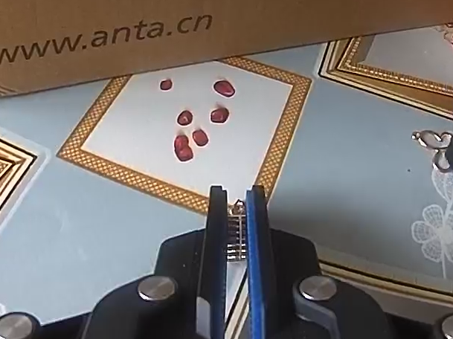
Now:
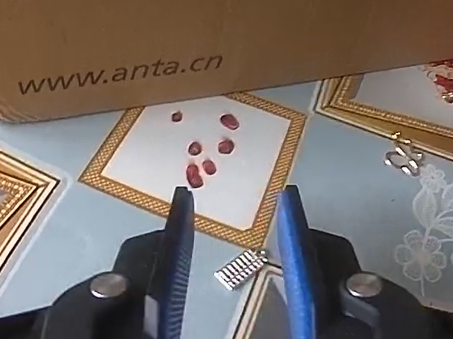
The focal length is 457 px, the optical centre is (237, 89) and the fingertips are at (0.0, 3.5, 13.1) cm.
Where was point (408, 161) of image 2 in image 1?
[425, 127]
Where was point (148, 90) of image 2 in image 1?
[132, 56]
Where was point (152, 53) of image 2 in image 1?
[133, 13]
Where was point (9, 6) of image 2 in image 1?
out of view
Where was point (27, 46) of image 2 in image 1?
out of view
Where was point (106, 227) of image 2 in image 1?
[84, 204]
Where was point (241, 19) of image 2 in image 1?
out of view
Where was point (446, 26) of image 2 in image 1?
out of view
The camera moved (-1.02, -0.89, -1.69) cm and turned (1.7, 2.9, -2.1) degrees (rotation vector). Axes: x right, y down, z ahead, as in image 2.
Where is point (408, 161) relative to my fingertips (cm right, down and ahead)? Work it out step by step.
In image 1: (425, 127)
Lens distortion: too large to triangulate
Depth ≈ 18.4 cm
Right of the camera ≈ 7.3 cm
Down from the camera ≈ 3.1 cm
From the fingertips = (right, down, depth) - fingertips = (7.3, 3.1, 18.4) - (0.0, 3.5, 13.1) = (7.3, -0.4, 5.3) cm
Would the fingertips close on that exact spot? no
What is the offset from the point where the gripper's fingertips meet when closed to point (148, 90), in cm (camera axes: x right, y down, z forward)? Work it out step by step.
In image 1: (132, 56)
Lens distortion: small
Without the rotation = (132, 56) rotated by (-1.7, -2.9, 2.1) degrees = (109, 65)
Disparity in x = 109 - 148 = -39 px
Pixels from centre = 109 - 237 = -128 px
Depth = (focal length · move right - pixels from centre · move ahead) / disparity = (457 · (-1.02) - (-128) · (-1.69)) / (-39) = (-466.14 - 216.32) / (-39) = -682.46 / (-39) = 17.5 cm
Right of the camera = (x - centre x) · depth / focal length = (148 - 237) · 17.5 / 457 = -3.4 cm
Down from the camera = (y - centre y) · depth / focal length = (90 - 89) · 17.5 / 457 = 0.0 cm
From the fingertips = (right, down, depth) - fingertips = (-3.4, 0.0, 17.5) - (0.0, 3.5, 13.1) = (-3.4, -3.5, 4.4) cm
Would the fingertips close on that exact spot? no
